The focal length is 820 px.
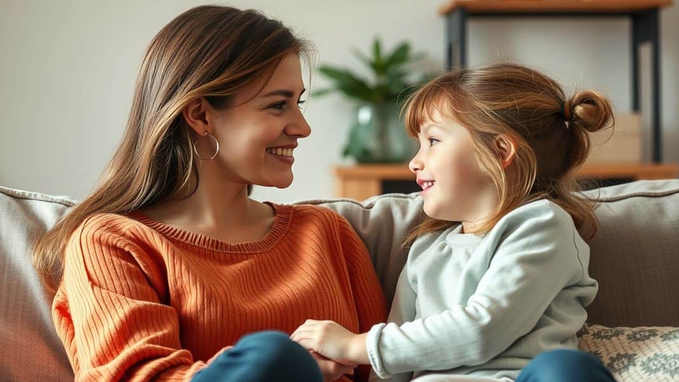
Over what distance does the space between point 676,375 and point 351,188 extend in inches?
91.6

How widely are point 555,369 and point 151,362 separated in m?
0.55

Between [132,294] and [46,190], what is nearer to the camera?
[132,294]

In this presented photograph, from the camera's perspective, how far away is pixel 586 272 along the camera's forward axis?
1359 millimetres

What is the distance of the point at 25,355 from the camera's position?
4.41ft

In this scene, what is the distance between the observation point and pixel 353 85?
352cm

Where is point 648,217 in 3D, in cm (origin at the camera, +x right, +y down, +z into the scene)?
(60, 5, 158)

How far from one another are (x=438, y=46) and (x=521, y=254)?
8.70 feet

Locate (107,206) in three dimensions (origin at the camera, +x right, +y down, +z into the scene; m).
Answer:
(-0.41, 0.03, 1.44)

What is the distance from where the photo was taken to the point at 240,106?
146cm

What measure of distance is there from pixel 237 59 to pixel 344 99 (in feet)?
7.69

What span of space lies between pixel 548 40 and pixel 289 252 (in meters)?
2.69

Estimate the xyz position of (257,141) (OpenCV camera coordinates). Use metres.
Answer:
(-0.15, -0.09, 1.46)

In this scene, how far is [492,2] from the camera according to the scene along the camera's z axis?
137 inches

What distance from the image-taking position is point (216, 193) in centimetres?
152

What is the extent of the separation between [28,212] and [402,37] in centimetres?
253

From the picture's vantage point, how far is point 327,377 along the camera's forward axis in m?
1.24

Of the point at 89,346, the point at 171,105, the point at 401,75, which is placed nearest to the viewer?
the point at 89,346

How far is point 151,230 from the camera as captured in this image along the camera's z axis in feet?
4.49

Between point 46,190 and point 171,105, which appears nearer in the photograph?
point 171,105

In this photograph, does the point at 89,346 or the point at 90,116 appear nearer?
the point at 89,346

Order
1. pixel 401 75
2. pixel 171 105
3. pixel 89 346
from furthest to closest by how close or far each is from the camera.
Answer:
pixel 401 75 → pixel 171 105 → pixel 89 346

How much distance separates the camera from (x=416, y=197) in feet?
5.54
